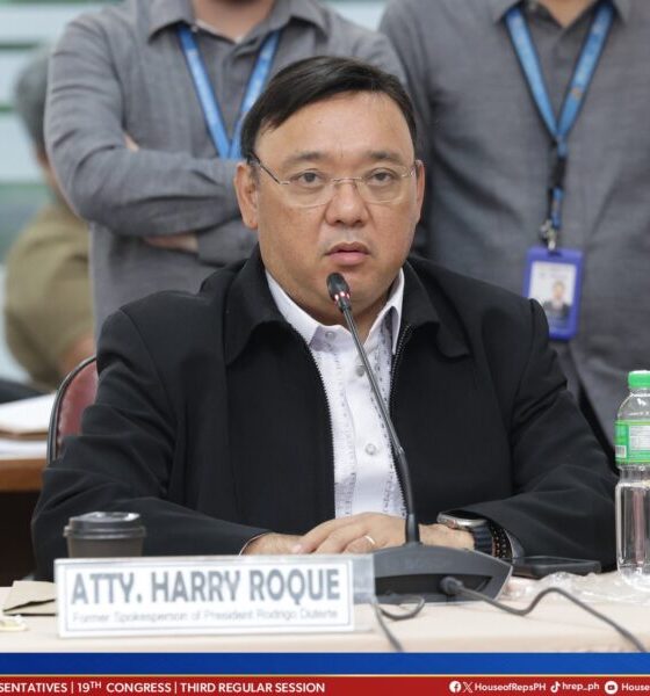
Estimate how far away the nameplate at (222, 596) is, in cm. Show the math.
Edges: (56, 598), (353, 594)
Physical size ≈ 32.7 cm
Apparent size = √((353 − 56)² + (598 − 594)²) = 297 px
Focal length ≈ 3040 px
Distance from the camera = focal length × physical size ÷ apparent size = 3040 × 32.7 ÷ 297 = 334.7 cm
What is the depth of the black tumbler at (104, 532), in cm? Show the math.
Edges: (64, 535), (145, 533)
Physical size ≈ 10.2 cm
Apparent size = √((145 − 64)² + (535 − 533)²) = 81 px
Distance from the camera = focal length × physical size ÷ apparent size = 3040 × 10.2 ÷ 81 = 382.8 cm
